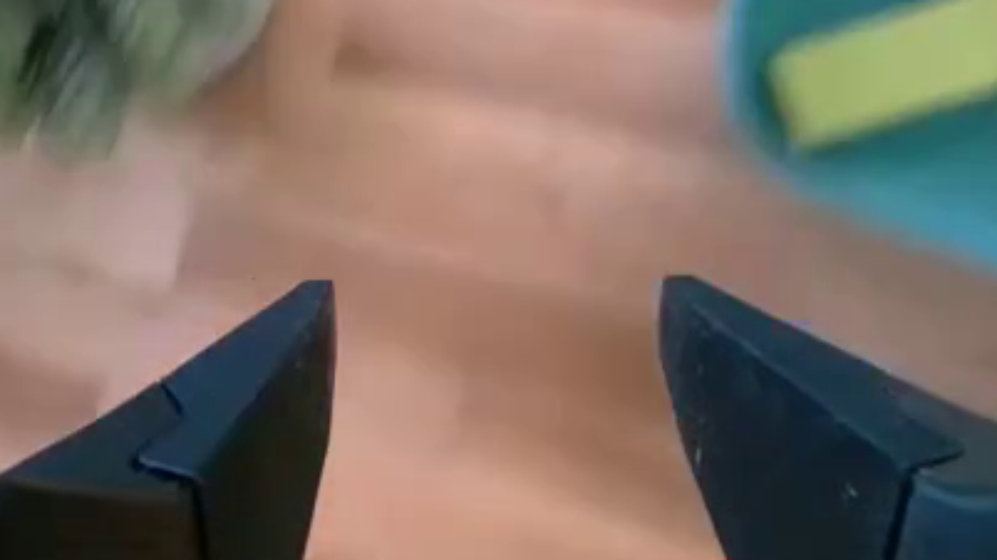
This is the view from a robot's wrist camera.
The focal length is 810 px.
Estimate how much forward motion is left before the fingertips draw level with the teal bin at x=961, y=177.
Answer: 0.133 m
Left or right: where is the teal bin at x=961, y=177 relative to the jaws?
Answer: right
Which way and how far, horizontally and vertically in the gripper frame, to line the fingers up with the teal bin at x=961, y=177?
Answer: 0.152 m to the right / 0.032 m down
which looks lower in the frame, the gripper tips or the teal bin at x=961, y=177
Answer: the gripper tips
